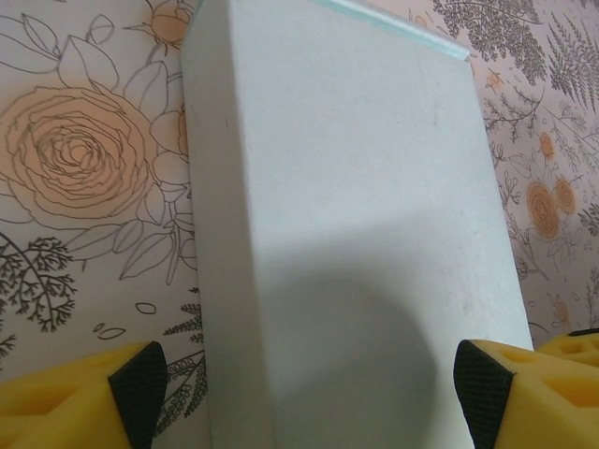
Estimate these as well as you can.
camera depth of the spot at pixel (401,340):
3.7 in
range to the spot at pixel (316,275):
3.3 in
measured depth of the spot at pixel (48,163):
3.7 in
